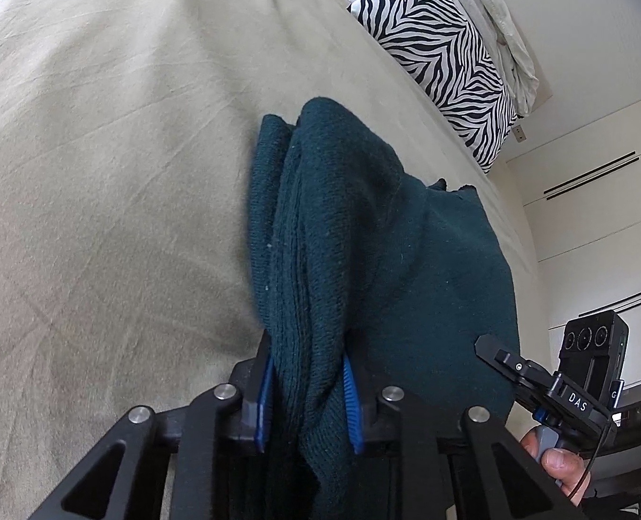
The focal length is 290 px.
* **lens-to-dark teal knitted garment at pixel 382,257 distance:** 15.6cm
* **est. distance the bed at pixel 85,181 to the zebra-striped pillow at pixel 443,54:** 68.3cm
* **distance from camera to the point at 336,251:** 10.9cm
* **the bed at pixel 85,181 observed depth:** 7.4cm
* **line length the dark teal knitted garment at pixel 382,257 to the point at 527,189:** 222.8cm
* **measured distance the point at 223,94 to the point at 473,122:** 67.6cm
